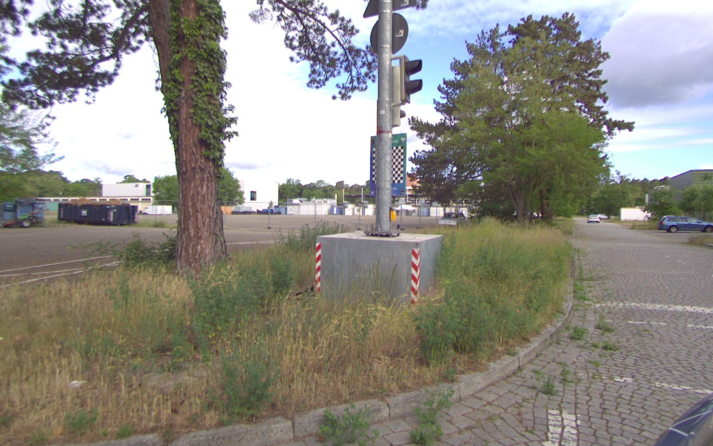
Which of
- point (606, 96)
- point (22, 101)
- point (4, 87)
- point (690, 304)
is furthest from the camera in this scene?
point (606, 96)

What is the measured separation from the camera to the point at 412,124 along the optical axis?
45.4m

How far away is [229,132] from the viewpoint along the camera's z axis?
738cm

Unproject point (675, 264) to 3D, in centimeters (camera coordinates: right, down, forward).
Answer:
(943, 117, 1396)

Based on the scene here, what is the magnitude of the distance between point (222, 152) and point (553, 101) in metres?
33.4

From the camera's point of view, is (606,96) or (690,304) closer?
(690,304)

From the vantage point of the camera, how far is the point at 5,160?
22.0 meters

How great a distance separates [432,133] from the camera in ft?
145

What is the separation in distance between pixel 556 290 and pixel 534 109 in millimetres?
28125

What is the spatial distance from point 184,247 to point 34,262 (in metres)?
5.79

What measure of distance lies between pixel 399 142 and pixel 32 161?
2700 centimetres

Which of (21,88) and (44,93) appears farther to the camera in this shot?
(44,93)

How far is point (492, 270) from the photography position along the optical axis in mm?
7168

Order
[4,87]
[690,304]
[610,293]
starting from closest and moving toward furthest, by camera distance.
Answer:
[690,304] → [610,293] → [4,87]

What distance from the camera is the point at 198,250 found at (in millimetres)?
7103

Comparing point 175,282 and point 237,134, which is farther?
point 237,134

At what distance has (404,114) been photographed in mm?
6621

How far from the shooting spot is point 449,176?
43.0m

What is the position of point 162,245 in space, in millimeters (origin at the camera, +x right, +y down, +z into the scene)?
(-3658, 407, 8186)

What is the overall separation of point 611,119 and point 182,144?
43.8 meters

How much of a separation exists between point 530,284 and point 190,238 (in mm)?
5380

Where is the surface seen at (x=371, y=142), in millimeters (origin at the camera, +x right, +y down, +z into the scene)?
(219, -1123, 6479)

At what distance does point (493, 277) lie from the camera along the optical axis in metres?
7.04
